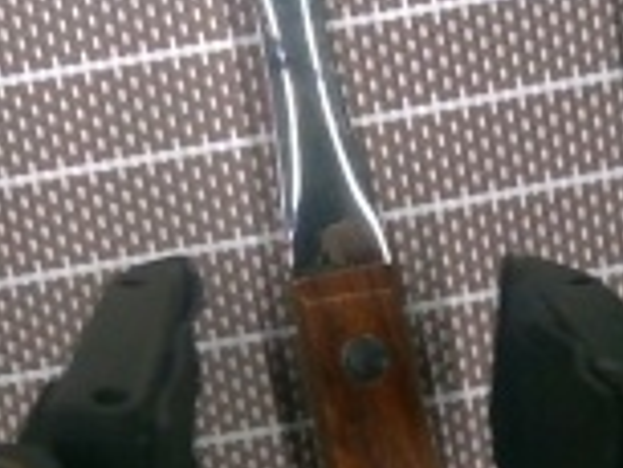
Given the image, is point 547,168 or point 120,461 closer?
point 120,461

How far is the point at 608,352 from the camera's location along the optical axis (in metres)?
0.078

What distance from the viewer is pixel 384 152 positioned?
0.121 meters

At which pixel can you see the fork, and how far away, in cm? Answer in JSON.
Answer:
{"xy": [323, 193], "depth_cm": 11.8}

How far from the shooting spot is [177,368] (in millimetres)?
79

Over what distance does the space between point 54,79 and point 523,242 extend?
67 millimetres

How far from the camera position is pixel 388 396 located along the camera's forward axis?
9.4 cm

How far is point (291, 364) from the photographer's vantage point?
12.2 centimetres

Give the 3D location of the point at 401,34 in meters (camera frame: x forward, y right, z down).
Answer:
(0.119, 0.012, -0.026)

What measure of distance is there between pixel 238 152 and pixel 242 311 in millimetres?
22

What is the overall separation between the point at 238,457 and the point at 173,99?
0.165 ft

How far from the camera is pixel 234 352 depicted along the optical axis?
0.122 meters

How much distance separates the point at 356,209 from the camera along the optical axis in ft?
0.389

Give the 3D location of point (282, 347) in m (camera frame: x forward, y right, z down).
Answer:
(0.122, -0.004, 0.016)

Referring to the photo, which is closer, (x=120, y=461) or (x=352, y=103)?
(x=120, y=461)

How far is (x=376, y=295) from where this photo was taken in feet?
0.310

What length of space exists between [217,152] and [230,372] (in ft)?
0.099

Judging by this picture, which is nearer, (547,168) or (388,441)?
(388,441)
